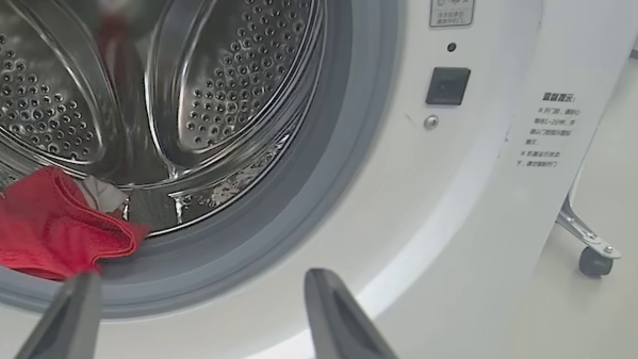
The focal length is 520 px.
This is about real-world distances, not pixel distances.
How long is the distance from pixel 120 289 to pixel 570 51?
30.6cm

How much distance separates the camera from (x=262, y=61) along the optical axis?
0.65m

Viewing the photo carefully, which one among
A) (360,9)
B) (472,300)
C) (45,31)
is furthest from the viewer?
(45,31)

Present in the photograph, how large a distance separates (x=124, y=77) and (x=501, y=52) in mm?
434

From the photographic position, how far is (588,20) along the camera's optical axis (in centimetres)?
32.3

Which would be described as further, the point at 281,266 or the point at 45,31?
the point at 45,31

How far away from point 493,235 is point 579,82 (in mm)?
104

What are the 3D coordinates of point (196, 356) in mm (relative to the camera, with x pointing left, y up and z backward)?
(87, -130, -365)

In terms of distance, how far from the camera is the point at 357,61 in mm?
304

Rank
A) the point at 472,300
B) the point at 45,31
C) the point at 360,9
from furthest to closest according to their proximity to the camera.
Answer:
1. the point at 45,31
2. the point at 472,300
3. the point at 360,9

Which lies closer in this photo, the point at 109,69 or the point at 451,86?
the point at 451,86

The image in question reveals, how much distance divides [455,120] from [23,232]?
0.28 m

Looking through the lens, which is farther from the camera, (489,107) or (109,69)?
(109,69)

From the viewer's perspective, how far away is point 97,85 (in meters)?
0.60

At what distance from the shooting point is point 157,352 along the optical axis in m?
0.35

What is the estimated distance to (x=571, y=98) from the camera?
1.127 ft

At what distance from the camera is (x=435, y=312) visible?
15.45 inches

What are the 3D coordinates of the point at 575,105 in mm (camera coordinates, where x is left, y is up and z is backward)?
(-145, 41, -346)

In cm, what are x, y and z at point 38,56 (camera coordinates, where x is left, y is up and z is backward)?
(32.5, 14.8, -57.1)

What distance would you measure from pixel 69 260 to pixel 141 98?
0.34m

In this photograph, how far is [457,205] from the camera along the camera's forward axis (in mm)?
360

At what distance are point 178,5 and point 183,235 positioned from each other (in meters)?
0.34

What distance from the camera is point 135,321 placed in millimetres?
347
